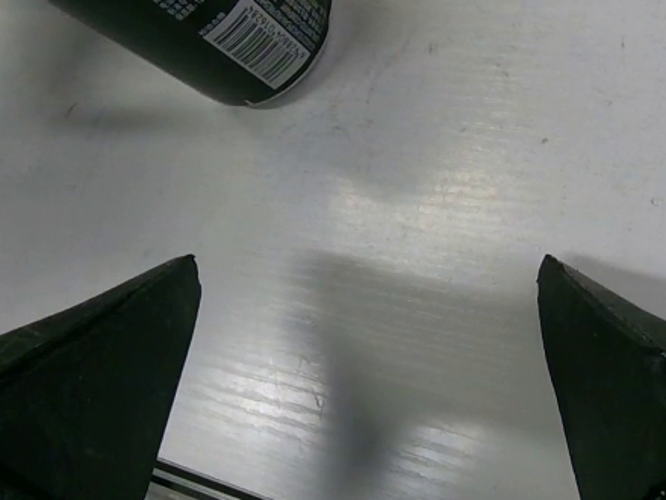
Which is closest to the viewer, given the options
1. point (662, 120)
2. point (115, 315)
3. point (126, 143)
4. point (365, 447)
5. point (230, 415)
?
point (115, 315)

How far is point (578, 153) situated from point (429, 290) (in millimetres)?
54

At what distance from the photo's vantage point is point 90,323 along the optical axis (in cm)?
10.5

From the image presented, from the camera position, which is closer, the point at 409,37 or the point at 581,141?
the point at 581,141

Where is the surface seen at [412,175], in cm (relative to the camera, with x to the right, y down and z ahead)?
(2.3, -2.2, 17.1)

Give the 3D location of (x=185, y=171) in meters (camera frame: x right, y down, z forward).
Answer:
(-0.050, -0.027, 0.208)

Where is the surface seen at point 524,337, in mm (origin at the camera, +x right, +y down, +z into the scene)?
(49, 22, 151)

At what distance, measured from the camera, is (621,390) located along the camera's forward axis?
9.4cm

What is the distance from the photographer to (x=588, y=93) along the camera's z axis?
15.1 cm

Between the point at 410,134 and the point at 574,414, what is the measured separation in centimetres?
9.0

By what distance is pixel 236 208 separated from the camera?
196 mm

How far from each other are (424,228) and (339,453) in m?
0.066

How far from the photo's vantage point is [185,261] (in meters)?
0.148

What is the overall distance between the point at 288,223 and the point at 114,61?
106 mm

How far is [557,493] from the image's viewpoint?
0.142m

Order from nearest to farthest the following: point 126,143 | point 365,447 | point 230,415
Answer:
point 365,447 → point 230,415 → point 126,143

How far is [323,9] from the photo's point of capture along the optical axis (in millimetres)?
178

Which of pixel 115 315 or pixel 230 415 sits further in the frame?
pixel 230 415

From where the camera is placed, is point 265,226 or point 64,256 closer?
point 265,226

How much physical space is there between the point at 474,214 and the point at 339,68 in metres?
0.066

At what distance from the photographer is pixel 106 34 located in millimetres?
152

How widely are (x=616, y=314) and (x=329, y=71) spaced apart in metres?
0.122

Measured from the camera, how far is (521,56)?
6.33 inches
